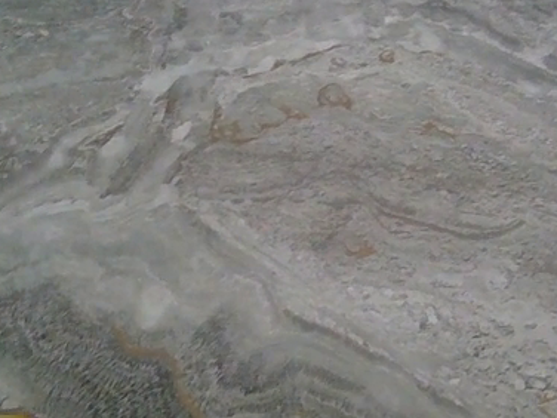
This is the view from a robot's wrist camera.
In this image, which is closer: pixel [262, 277] or pixel [49, 79]? pixel [262, 277]
what is distance between pixel [52, 151] and pixel [498, 220]
I need it in centimetres. 16.4 cm
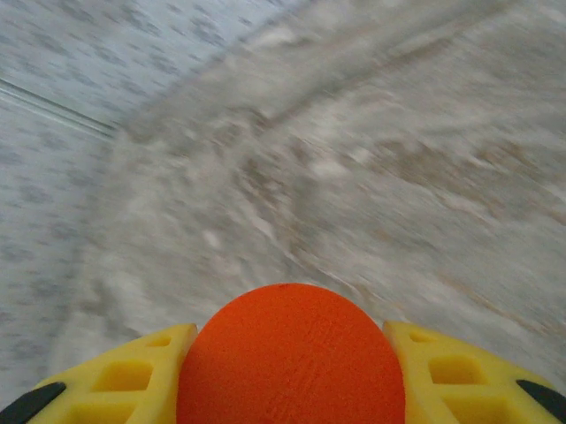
In this image, which is closer: pixel [437, 112] or pixel [57, 193]? pixel [437, 112]
what is distance between pixel [57, 193] and pixel [478, 224]
I need it in centimetres. 76.7 cm
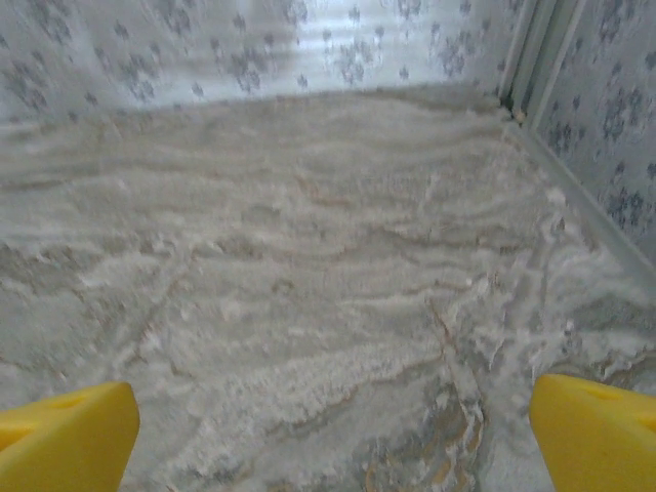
In this image, which is closer: pixel [508, 281] or pixel [627, 189]? pixel [508, 281]
what is distance between pixel [150, 363] and pixel [497, 237]
I need it in centimetres. 25.0 cm
